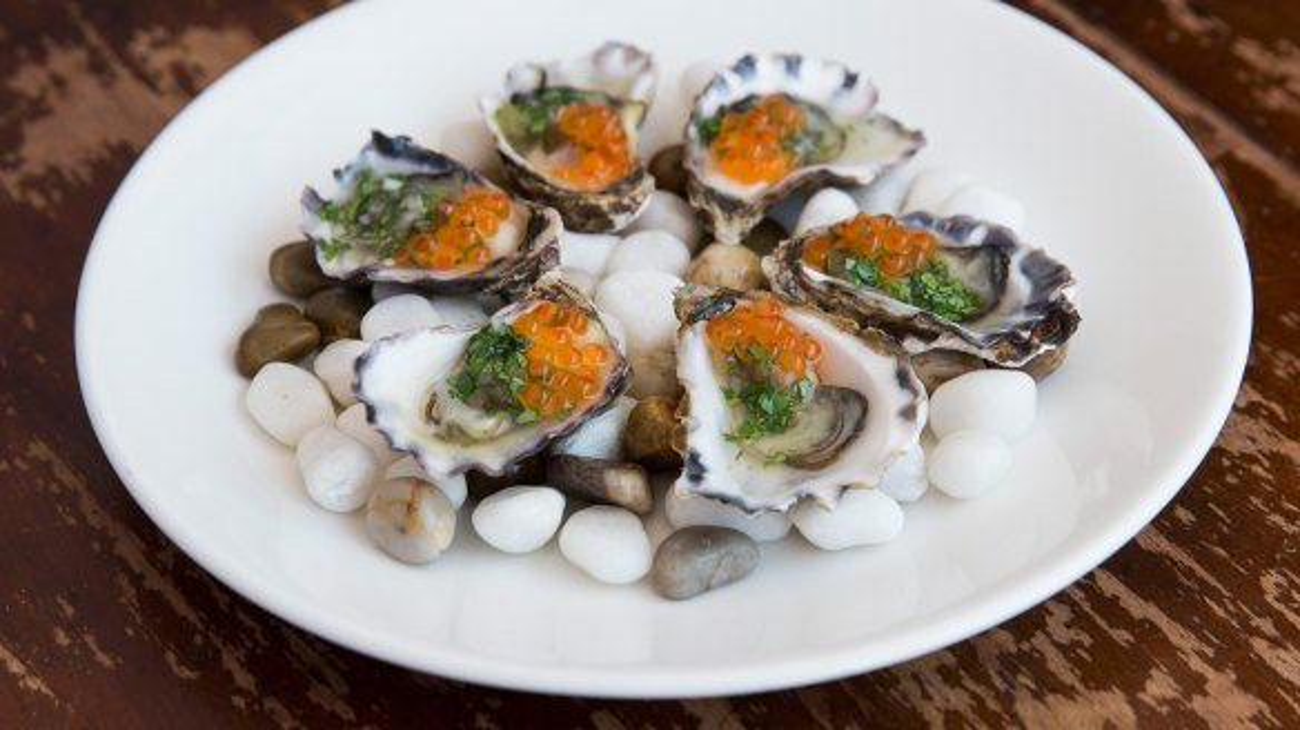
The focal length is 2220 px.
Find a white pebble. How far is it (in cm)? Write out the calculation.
Location: (722, 517)
Edges: (664, 504), (789, 530)
Size in pixels = sqrt((789 - 664)**2 + (530 - 504)**2) = 128 px
Actual size ~ 3.0 cm
Depth = focal length * actual size / size in pixels = 2220 * 3.0 / 128 = 52.0 cm
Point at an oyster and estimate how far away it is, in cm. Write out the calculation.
Location: (933, 285)
Edges: (764, 259), (1078, 314)
Size in pixels = sqrt((1078 - 764)**2 + (314 - 259)**2) = 319 px
Actual size ~ 8.3 cm
Depth = focal length * actual size / size in pixels = 2220 * 8.3 / 319 = 57.8 cm
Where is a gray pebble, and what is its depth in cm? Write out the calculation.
Location: (702, 561)
Edges: (651, 575), (757, 546)
Size in pixels = sqrt((757 - 651)**2 + (575 - 546)**2) = 110 px
Actual size ~ 2.6 cm
Depth = focal length * actual size / size in pixels = 2220 * 2.6 / 110 = 52.5 cm
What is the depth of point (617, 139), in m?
0.621
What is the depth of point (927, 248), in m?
0.580
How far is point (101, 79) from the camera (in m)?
0.708
